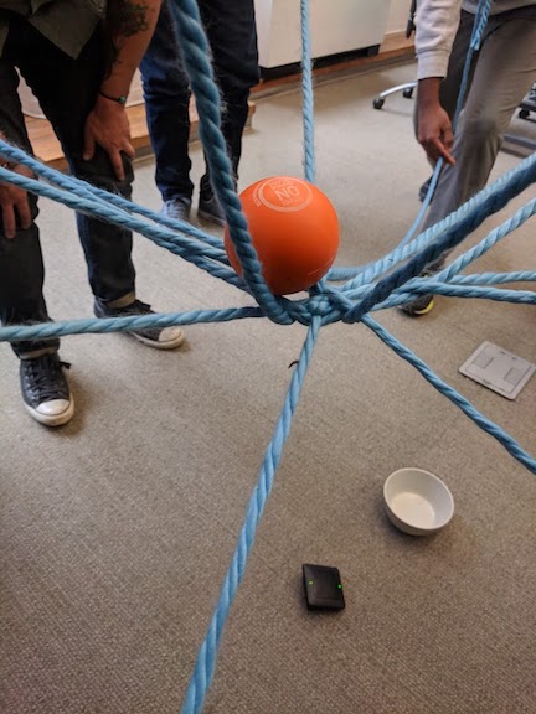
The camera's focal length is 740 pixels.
Question: Give me the width of the black electronic device at <323, 588>, please. (in feet)
Answer: roughly 0.3 feet

Question: Give me the width of the white bowl at <417, 501>, please. (in feet)
Answer: roughly 0.5 feet

Question: Give me the width of the orange ball at <288, 232>, please. (in feet)
Answer: roughly 0.5 feet

Question: Measure longest side of the black sneaker at <147, 334>. (in feet)
Answer: roughly 0.8 feet

Question: which is deeper the black sneaker at <147, 334> or the white bowl at <417, 501>
Answer: the black sneaker

Question: how far apart the black electronic device at <323, 588> and the orange ball at <288, 232>
(in feet)
Answer: roughly 2.8 feet

